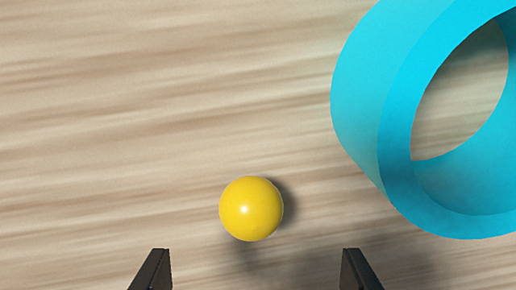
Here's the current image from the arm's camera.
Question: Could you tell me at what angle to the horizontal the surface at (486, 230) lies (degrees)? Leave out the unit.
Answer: 0

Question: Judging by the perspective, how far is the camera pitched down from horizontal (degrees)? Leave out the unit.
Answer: 66

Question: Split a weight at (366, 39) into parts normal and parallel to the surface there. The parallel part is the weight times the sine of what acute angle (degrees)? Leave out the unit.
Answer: 90

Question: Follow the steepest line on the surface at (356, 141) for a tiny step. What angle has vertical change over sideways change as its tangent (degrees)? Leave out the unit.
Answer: 90

